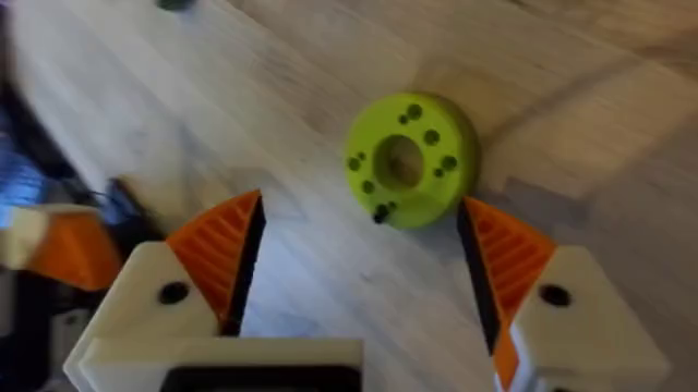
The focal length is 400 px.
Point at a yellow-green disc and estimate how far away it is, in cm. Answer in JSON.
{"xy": [418, 118], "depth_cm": 24.3}
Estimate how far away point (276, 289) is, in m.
0.379
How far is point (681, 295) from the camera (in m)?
0.197
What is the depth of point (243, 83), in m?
0.357
